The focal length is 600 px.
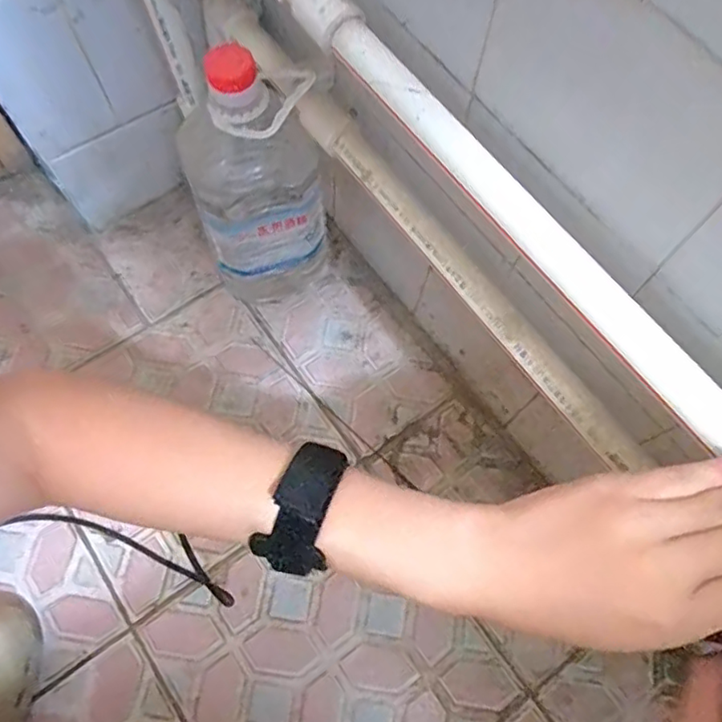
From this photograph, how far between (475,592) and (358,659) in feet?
1.023

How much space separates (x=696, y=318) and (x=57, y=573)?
1.807 ft

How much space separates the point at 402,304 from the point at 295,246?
0.134 m

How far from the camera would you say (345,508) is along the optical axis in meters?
0.267

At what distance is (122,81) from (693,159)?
505mm

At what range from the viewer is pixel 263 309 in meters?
0.643

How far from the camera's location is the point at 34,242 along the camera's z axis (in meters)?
0.662

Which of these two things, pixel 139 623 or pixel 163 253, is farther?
pixel 163 253

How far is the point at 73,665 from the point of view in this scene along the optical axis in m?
0.514

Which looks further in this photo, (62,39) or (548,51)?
(62,39)

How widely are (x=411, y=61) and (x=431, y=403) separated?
33.2cm

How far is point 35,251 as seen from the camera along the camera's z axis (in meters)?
0.660

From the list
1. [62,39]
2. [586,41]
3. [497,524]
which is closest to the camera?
[497,524]

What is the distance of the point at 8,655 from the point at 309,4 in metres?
0.534

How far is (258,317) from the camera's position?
64.0 cm

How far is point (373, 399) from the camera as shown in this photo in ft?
2.017

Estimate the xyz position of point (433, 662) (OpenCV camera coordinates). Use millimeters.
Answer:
(64, 266, 525)

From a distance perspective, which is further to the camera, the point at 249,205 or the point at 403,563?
the point at 249,205

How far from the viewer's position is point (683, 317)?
31.0 cm

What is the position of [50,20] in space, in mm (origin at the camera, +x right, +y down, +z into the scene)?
(-251, -276, 482)

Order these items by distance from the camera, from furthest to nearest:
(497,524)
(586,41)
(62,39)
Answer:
(62,39)
(586,41)
(497,524)

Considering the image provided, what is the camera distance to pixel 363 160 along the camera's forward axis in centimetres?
44.9

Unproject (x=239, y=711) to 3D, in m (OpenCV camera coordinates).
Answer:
(-0.104, 0.299, 0.508)
